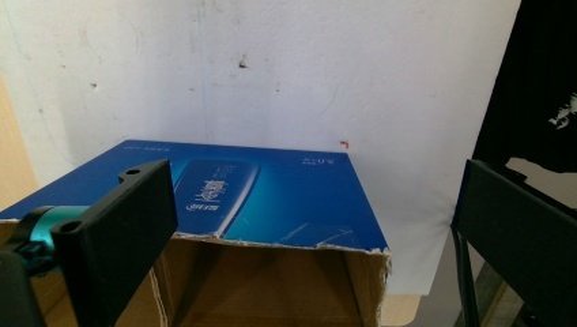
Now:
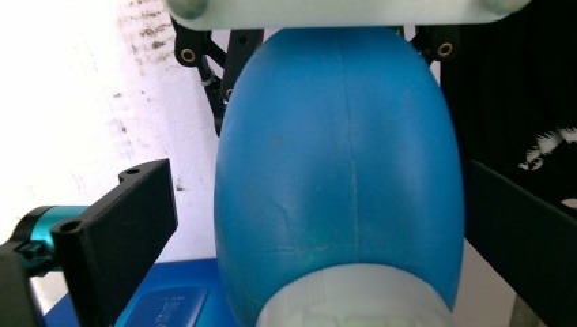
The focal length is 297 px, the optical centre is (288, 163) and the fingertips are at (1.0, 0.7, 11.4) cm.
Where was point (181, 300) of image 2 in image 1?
[233, 168]
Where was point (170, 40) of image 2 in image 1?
out of view
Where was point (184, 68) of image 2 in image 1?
out of view
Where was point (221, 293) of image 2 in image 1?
[274, 170]
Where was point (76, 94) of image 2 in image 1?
out of view
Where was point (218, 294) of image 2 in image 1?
[271, 169]
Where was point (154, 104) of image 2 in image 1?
out of view
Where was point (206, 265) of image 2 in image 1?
[261, 151]
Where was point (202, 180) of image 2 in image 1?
[267, 61]
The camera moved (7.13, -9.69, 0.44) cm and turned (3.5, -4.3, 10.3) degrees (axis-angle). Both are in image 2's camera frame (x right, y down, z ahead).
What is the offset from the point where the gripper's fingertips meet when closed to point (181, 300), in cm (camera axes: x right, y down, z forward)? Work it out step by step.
In image 1: (233, 168)
Lens distortion: small
Corrected for the turn = (233, 168) rotated by (-3.5, 4.3, -10.3) degrees = (259, 194)
Shift in y = 194 - 300 = -106 px
Pixels from centre = 194 - 163 = 31 px
Depth = (focal length * move down - pixels from centre * move ahead) / shift = (297 * (-9.69) - 31 * 0.44) / (-106) = (-2877.93 - 13.64) / (-106) = -2891.57 / (-106) = 27.3 cm
Right of the camera ≈ -10.0 cm
Down from the camera ≈ 12.7 cm
From the fingertips = (right, down, depth) - fingertips = (-10.0, 12.7, 27.3) - (1.0, 0.7, 11.4) = (-11.0, 12.0, 15.9) cm
Between the fingers? no
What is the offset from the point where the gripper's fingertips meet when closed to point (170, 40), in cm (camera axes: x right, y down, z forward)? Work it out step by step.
In image 1: out of view, so can't triangulate
Depth ≈ 25.2 cm
Right of the camera ≈ -10.1 cm
Down from the camera ≈ -10.6 cm
From the fingertips = (right, down, depth) - fingertips = (-10.1, -10.6, 25.2) - (1.0, 0.7, 11.4) = (-11.1, -11.3, 13.8) cm
Between the fingers? no
